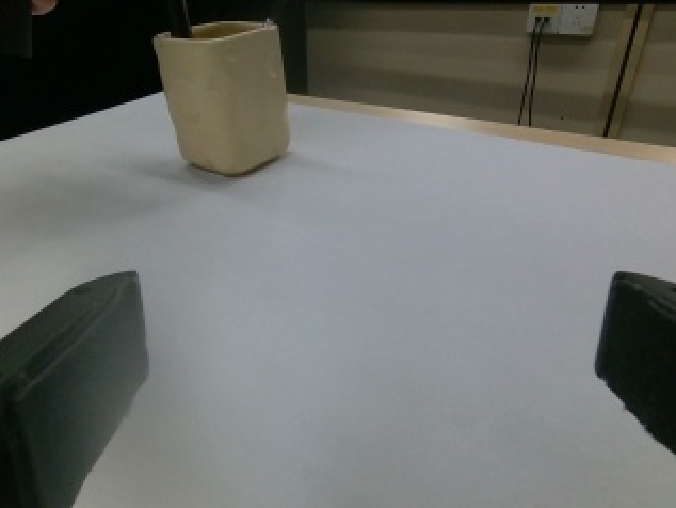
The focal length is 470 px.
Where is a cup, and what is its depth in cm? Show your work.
Pixel: (222, 97)
Edge pixels: (169, 109), (285, 88)
Size in pixels = sqrt((285 - 169)^2 + (109 - 88)^2) = 118 px
Physical size: about 9.7 cm
Depth = focal length * physical size / size in pixels = 470 * 9.7 / 118 = 38.6 cm
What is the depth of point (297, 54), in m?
1.282
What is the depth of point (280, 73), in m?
0.383
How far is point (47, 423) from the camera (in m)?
0.060
